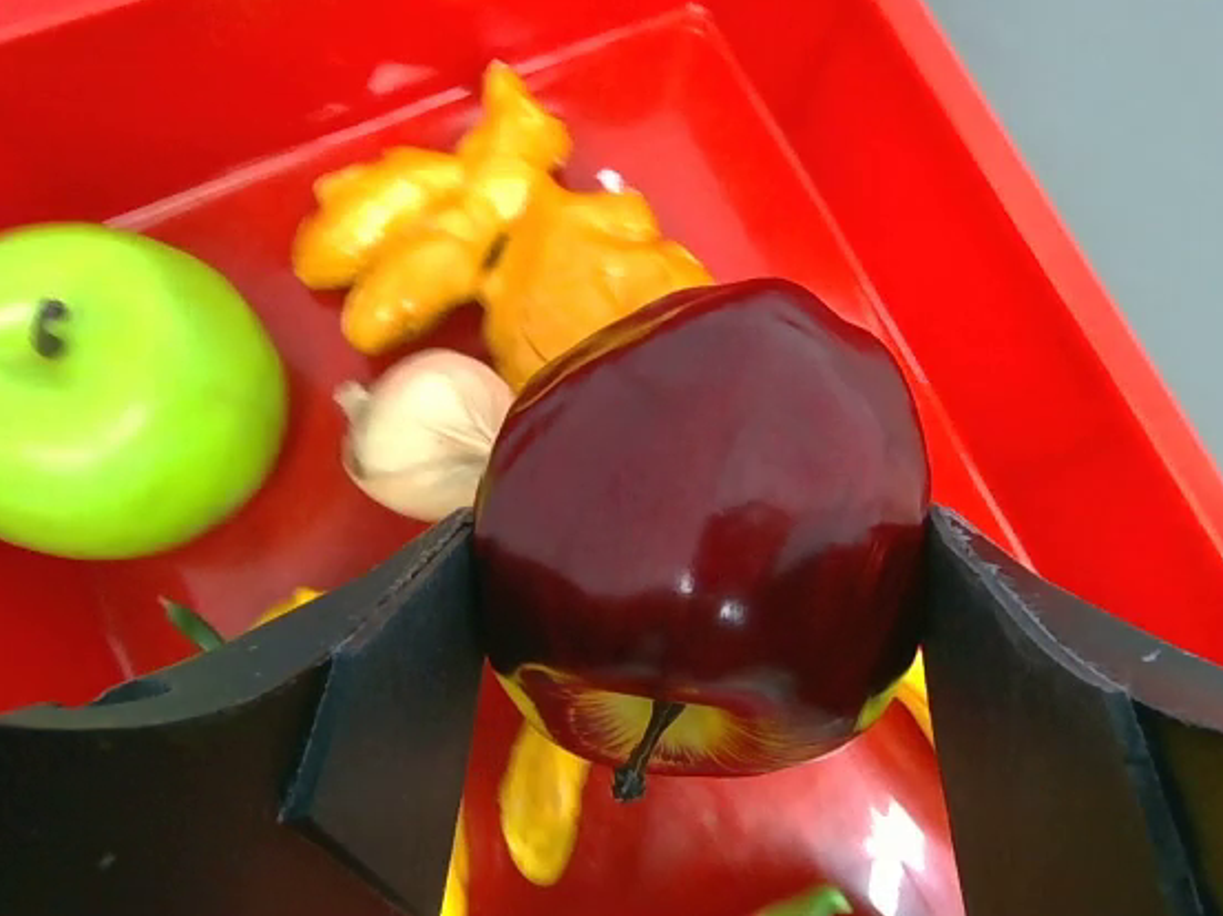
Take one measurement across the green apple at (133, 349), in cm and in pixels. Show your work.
Actual size ≈ 7.6 cm
Opposite edges: (133, 233), (133, 556)
Size in the image = 556 - 233 = 323 px
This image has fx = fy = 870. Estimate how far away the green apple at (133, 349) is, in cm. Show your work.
Depth = focal length · actual size / size in the image = 870 · 7.6 / 323 = 20.5 cm
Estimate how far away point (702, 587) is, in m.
0.112
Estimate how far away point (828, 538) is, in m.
0.118
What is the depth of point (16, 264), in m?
0.192
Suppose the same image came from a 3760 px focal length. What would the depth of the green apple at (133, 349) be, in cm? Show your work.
Depth = focal length · actual size / size in the image = 3760 · 7.6 / 323 = 88.5 cm
